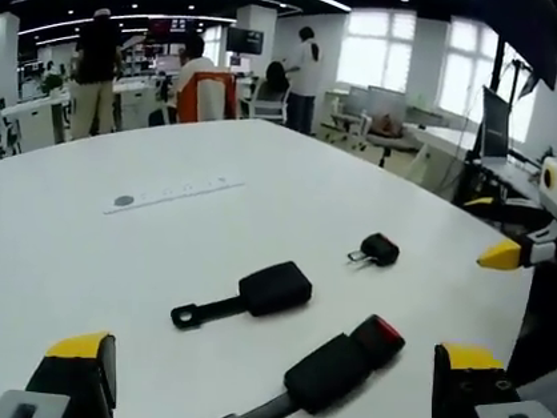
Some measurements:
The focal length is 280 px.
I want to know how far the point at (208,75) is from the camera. 244.0 cm
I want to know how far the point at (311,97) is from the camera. 431.0 cm
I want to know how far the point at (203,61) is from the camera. 254.0 cm
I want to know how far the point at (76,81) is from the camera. 210.5 cm
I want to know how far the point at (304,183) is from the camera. 65.7 cm
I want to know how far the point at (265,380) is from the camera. 22.6 cm
